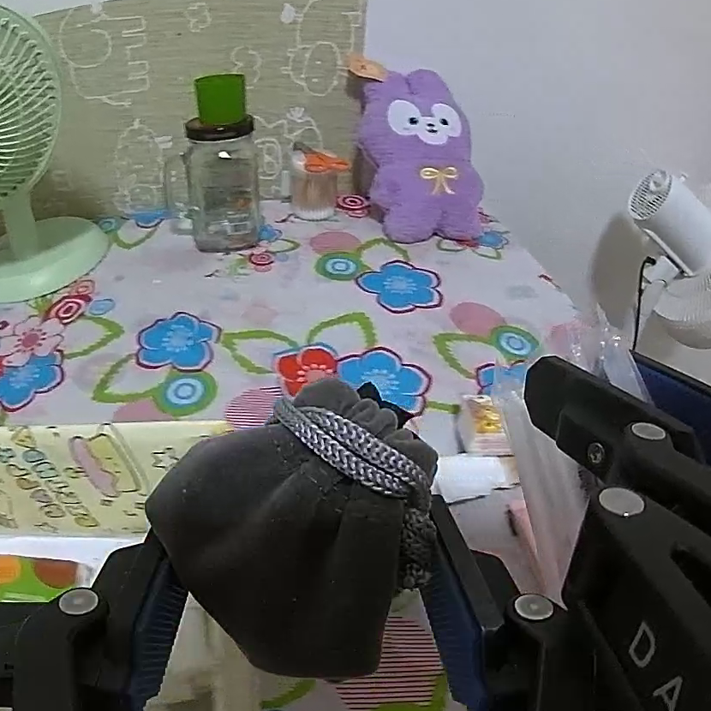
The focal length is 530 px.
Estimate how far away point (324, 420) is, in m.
0.099
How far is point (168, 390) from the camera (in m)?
0.400
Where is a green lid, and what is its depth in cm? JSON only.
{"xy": [222, 99], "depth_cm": 46.9}
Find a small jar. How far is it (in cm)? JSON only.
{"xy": [316, 185], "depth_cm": 59.2}
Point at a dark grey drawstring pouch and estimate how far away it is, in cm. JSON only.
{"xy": [295, 539], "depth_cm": 9.2}
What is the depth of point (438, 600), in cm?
9.0
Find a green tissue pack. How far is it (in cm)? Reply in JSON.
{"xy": [31, 576], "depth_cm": 24.0}
